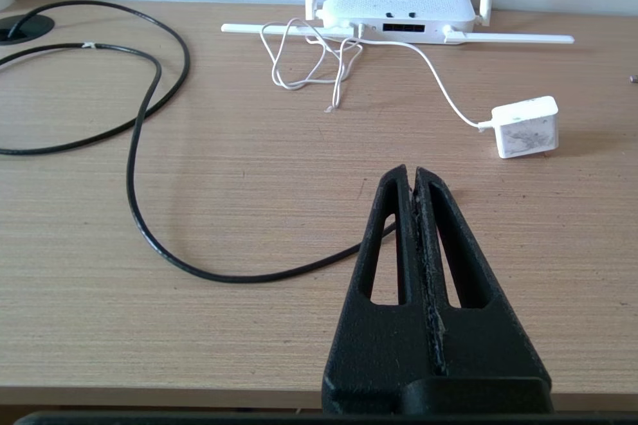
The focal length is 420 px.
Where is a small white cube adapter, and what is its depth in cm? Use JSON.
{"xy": [524, 120], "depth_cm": 40.3}
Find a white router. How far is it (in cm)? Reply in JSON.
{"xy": [407, 12], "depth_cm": 58.2}
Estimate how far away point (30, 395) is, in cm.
27.9
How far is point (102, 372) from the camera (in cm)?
28.3
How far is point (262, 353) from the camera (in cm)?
29.6
